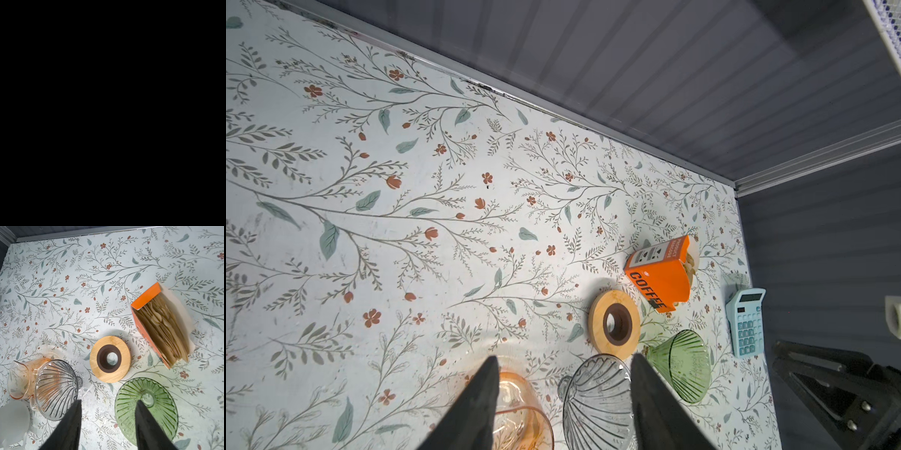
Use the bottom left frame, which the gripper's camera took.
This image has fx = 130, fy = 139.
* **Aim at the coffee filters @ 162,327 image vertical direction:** up
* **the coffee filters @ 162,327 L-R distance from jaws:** right by 8.5 centimeters
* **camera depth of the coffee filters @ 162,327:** 19.2 centimeters
